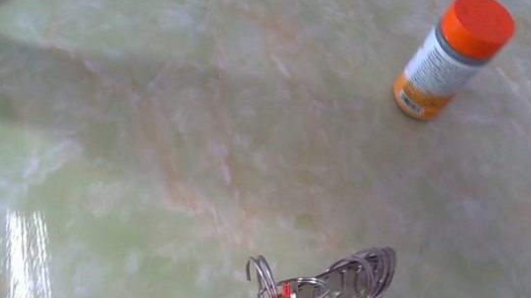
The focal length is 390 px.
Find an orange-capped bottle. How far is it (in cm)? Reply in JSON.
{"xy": [477, 25], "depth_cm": 28.2}
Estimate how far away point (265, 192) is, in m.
0.316
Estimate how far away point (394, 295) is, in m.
0.301
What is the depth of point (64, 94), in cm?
31.8
